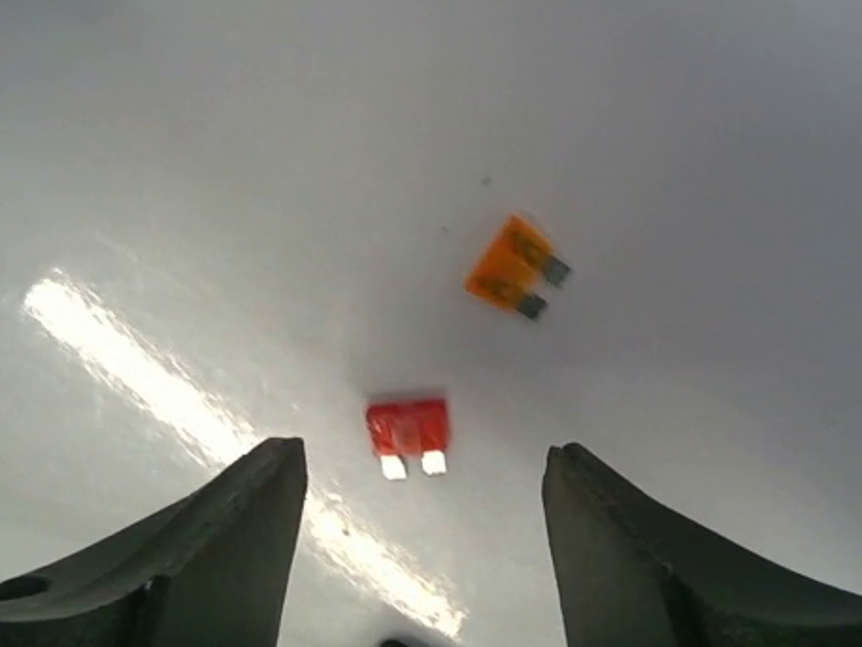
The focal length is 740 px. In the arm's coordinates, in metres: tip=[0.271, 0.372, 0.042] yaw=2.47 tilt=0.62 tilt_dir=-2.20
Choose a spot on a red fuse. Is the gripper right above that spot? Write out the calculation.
Red fuse: pixel (414, 427)
Going straight down, the gripper lands at: (417, 414)
Offset right in the image ≈ -0.001 m
Offset up in the image ≈ -0.003 m
Image right, in the arm's axes = (cos(yaw), sin(yaw)) = (cos(2.47), sin(2.47)) = (-0.783, 0.622)
Image up, in the arm's axes = (-sin(yaw), cos(yaw)) = (-0.622, -0.783)
Move = offset right × image right + offset up × image up = -0.001 × (-0.783, 0.622) + (-0.003) × (-0.622, -0.783) = (0.003, 0.002) m
Target = tip + move = (0.271, 0.372) + (0.003, 0.002) = (0.274, 0.374) m
Distance to move = √(0.003² + 0.002²) = 0.004 m
Lined up (within 0.02 m)? 0.004 < 0.02, so yes
